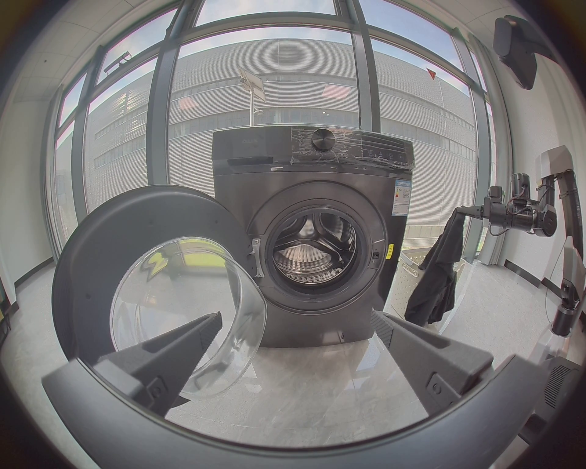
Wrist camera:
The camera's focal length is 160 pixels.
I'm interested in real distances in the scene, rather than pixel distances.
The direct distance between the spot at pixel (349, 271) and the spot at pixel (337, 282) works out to 6 cm.
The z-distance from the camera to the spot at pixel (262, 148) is 37 cm.
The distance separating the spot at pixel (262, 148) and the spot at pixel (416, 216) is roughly 135 cm.
